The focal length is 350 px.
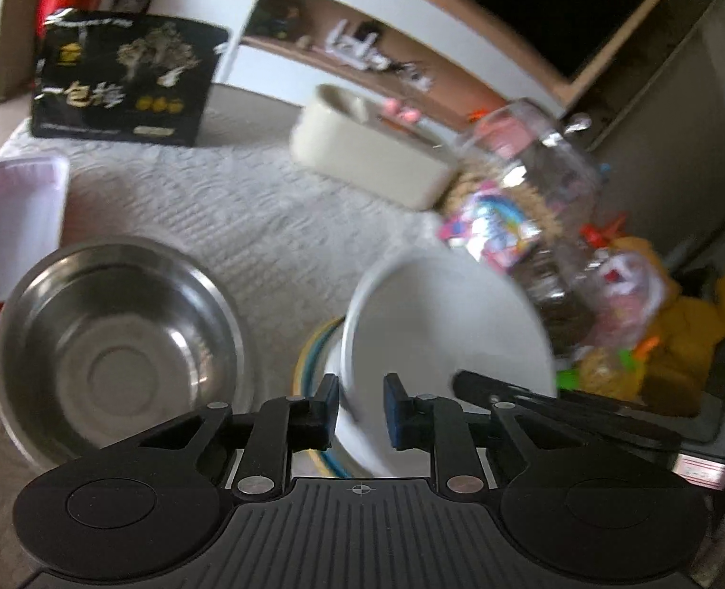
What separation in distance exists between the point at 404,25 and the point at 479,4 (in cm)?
46.0

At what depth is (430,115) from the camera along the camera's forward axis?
1654 mm

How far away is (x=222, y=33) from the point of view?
29.9cm

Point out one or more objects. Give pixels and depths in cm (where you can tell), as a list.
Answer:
- steel bowl (117, 344): 21.5 cm
- striped plate (311, 358)

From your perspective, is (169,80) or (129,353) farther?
(169,80)

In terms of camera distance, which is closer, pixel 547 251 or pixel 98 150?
pixel 98 150

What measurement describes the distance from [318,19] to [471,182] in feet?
5.053

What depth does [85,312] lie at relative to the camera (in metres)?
0.202

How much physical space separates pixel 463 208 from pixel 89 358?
1.653ft

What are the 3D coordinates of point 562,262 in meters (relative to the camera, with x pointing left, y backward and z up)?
(-0.265, -0.418, 0.043)

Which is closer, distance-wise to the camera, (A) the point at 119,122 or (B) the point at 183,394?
(B) the point at 183,394

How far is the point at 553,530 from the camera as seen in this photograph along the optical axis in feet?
0.141

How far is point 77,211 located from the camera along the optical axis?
0.258 m

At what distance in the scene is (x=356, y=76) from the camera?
1.471 meters

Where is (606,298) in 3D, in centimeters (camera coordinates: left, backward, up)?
(-35.1, -42.3, -0.5)

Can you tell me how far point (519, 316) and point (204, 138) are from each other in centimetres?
43.7

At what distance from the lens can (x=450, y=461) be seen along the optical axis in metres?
0.068

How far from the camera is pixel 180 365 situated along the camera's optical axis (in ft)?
0.769
